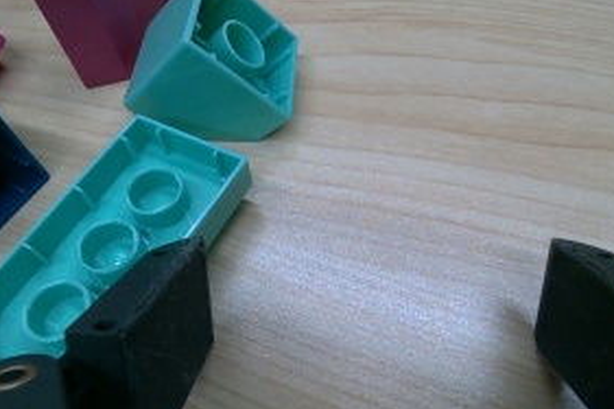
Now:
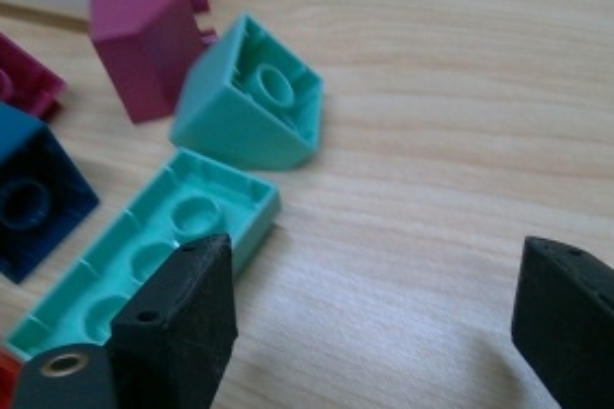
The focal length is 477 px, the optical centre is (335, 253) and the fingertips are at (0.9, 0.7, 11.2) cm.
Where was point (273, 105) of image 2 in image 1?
[241, 66]
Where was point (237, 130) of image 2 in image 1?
[201, 94]
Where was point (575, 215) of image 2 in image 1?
[570, 189]
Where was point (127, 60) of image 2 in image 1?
[74, 12]
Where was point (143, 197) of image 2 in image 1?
[94, 171]
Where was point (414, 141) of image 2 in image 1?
[397, 107]
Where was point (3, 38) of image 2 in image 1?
out of view
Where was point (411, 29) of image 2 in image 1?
out of view
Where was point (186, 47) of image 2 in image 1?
out of view
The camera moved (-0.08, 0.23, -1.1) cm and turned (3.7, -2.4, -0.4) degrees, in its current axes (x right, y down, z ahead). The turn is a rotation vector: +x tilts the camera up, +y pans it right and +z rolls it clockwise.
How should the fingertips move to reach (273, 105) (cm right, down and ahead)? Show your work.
In image 1: (241, 66)
Lens distortion: small
Corrected for the turn = (241, 66) rotated by (-3.7, 2.4, 0.4) degrees = (265, 101)
Parallax in x = 265 - 273 = -8 px, too small to triangulate
Depth: about 13.2 cm
Right of the camera = (x - centre x) * depth / focal length = (273 - 335) * 13.2 / 477 = -1.7 cm
Down from the camera = (y - centre y) * depth / focal length = (105 - 253) * 13.2 / 477 = -4.1 cm
Offset = (right, down, depth) - fingertips = (-1.7, -4.1, 13.2) - (0.9, 0.7, 11.2) = (-2.6, -4.8, 2.0) cm
Between the fingers? no
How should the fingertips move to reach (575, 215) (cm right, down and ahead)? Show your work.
In image 1: (570, 189)
Lens distortion: small
Corrected for the turn = (570, 189) rotated by (-3.7, 2.4, 0.4) degrees = (594, 221)
Parallax in x = 594 - 575 = 19 px
Pixels from centre = 594 - 335 = 259 px
Depth = (focal length * move right - pixels from centre * move ahead) / parallax = (477 * (-0.08) - 259 * (-1.1)) / 19 = (-38.16 - (-284.9)) / 19 = 246.74 / 19 = 13.0 cm
Right of the camera = (x - centre x) * depth / focal length = (575 - 335) * 13.0 / 477 = 6.5 cm
Down from the camera = (y - centre y) * depth / focal length = (215 - 253) * 13.0 / 477 = -1.0 cm
Offset = (right, down, depth) - fingertips = (6.5, -1.0, 13.0) - (0.9, 0.7, 11.2) = (5.6, -1.7, 1.8) cm
Between the fingers? no
